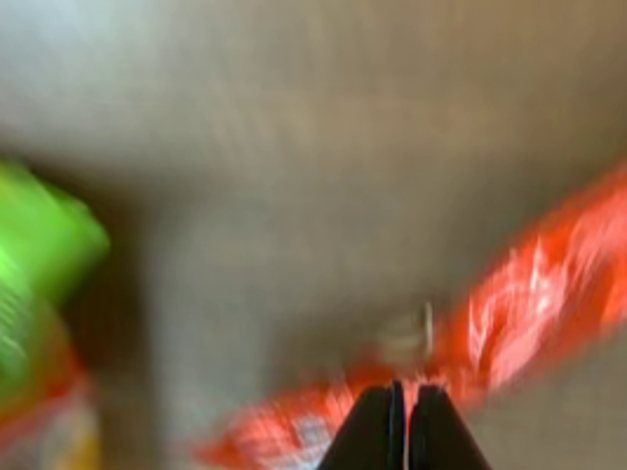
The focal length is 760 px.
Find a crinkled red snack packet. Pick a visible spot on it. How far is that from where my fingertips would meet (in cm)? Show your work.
Where the fingertips would meet: at (402, 421), depth ≈ 9.5 cm
Crinkled red snack packet: at (611, 250), depth ≈ 15.6 cm
Ahead = object depth − fingertip depth = 15.6 − 9.5 = 6.1 cm
Right of the fingertips ≈ 4.3 cm
Down from the fingertips ≈ -1.3 cm
Total distance = √(ahead² + right² + down²) = √(6.1² + 4.3² + (-1.3)²) = 7.6 cm
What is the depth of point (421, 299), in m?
0.17
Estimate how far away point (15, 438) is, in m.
0.16
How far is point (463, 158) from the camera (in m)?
0.17
